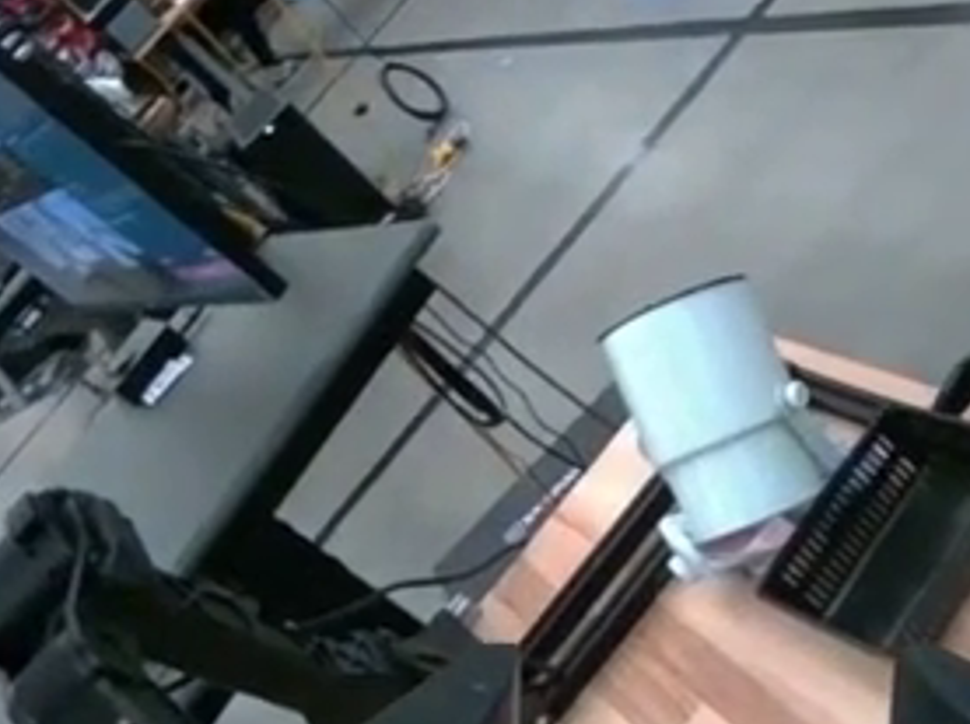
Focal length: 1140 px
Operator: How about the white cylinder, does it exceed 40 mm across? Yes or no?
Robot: Yes
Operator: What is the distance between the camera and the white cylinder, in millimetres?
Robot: Its depth is about 707 mm.
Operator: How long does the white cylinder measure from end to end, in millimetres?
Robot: Around 149 mm, longest side.
